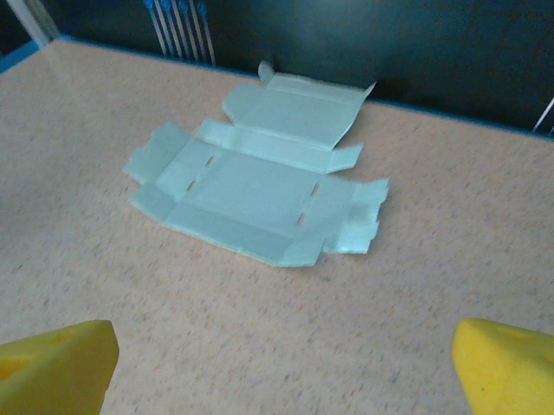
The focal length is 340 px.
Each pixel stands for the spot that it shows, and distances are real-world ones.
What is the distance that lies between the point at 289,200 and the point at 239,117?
16.6cm

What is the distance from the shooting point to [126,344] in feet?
1.019

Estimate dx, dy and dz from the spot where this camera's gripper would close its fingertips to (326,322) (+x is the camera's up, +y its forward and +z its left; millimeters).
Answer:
(-67, 215, -43)

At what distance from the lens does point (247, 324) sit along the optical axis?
12.31 inches

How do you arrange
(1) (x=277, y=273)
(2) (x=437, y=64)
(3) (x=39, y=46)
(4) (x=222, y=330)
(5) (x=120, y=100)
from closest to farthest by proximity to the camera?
(4) (x=222, y=330) → (1) (x=277, y=273) → (2) (x=437, y=64) → (5) (x=120, y=100) → (3) (x=39, y=46)

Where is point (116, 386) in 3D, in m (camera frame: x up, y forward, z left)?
(-0.152, 0.289, 0.140)

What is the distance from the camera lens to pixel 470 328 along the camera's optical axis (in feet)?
0.281

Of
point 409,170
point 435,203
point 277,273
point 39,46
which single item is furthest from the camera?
point 39,46

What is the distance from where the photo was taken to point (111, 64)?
619mm

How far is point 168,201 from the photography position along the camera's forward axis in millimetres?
402

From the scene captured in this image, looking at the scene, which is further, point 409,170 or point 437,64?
point 437,64

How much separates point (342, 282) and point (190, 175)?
0.232 metres

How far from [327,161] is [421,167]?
0.369 ft

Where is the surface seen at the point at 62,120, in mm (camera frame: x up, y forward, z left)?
(142, 528, 339)

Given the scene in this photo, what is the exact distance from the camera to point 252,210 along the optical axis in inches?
15.36

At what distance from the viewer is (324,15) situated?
17.87 inches

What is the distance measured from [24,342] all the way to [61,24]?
2.813 feet

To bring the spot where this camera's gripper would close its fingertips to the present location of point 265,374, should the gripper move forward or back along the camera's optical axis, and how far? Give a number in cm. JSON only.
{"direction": "forward", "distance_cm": 19.3}

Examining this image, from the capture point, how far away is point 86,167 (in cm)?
45.8

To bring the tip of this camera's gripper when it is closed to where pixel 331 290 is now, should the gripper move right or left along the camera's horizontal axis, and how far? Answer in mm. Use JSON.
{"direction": "right", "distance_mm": 50}

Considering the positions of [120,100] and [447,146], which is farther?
[120,100]

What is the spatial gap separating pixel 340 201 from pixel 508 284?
18.1 cm

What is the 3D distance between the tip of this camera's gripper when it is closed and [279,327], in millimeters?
227

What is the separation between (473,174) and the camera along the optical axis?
394mm

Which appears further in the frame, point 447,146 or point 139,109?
point 139,109

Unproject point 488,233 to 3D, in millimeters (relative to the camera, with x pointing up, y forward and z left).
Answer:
(-24, 346, -217)

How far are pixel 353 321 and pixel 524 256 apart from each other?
0.183m
